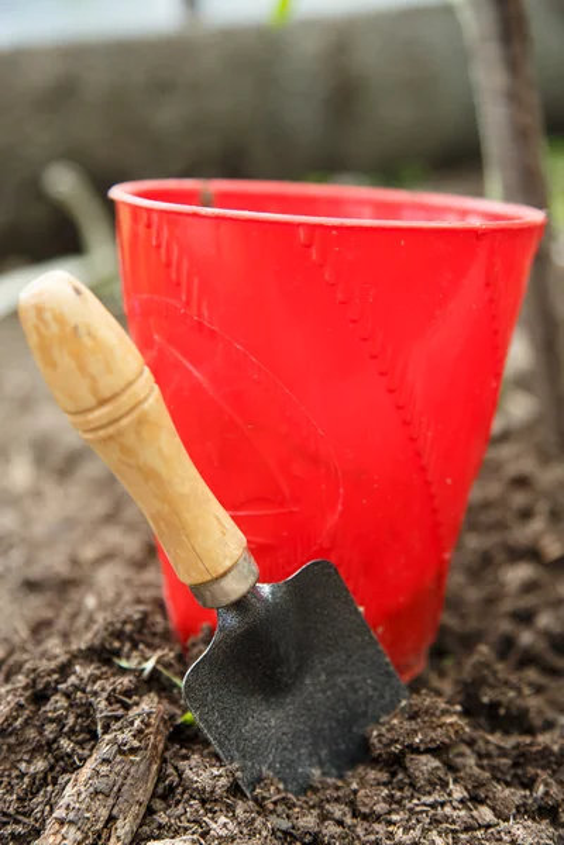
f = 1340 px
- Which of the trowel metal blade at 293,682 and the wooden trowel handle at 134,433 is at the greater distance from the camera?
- The trowel metal blade
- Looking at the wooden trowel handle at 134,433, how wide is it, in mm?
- 26 mm
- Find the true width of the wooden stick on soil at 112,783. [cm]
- 2.5 cm
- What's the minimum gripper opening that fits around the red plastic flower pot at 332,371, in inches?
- 7.2 in
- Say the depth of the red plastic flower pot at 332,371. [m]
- 0.479 m
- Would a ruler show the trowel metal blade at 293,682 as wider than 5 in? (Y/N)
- N
